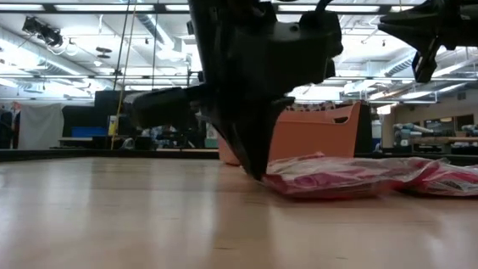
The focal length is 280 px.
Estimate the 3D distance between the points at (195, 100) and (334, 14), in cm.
11.1
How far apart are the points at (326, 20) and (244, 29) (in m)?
0.06
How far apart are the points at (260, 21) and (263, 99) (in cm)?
6.4
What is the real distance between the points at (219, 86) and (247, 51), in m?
0.05
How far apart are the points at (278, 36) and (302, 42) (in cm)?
1.4
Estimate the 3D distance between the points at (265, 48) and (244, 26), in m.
0.04
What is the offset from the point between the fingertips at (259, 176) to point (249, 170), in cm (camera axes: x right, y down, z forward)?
-0.9, -0.6, -0.2
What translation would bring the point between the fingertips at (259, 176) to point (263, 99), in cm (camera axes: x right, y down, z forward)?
0.2, -6.9, -1.8
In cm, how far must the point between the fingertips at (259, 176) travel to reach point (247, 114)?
7.3
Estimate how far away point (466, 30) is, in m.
0.38
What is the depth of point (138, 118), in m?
0.17
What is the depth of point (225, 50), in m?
0.19
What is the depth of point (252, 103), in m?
0.24
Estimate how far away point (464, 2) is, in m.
0.40
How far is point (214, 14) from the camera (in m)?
0.20
